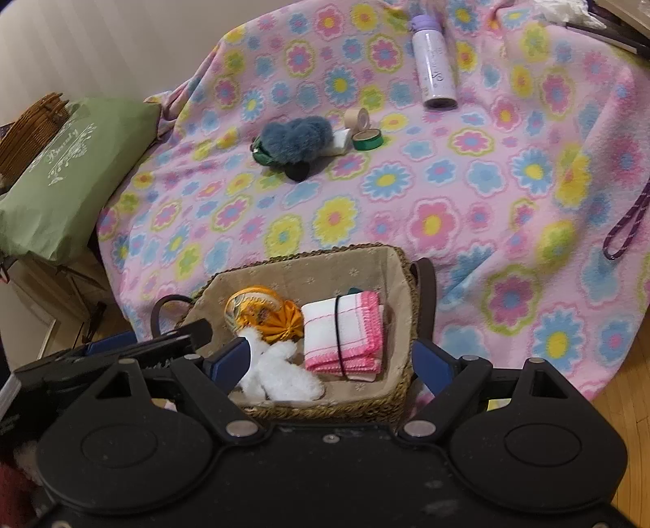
[request] What's farther from the viewpoint: the beige roll at <358, 119> or the folded cloth at <345, 333>?
[reply] the beige roll
[request] Looking at this photo, what's the depth of the white toy at <280, 374>?
[reply] 0.28 metres
[request] Find the depth of the orange pouch at <264, 313>.
[reply] 0.32 metres
